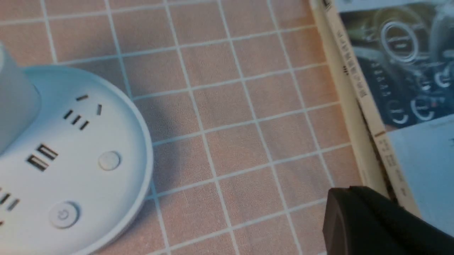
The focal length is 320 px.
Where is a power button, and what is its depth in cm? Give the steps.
Position in the image: (63, 214)
Edges: (57, 204), (70, 226)
Apparent span = √((70 - 57)² + (226 - 204)²) = 26 px
True span ≈ 1.4 cm
Distance = focal length · true span / apparent span = 320 · 1.4 / 26 = 17.2 cm
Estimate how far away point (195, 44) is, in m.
0.254
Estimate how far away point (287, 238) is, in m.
0.233
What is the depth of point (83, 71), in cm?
19.9
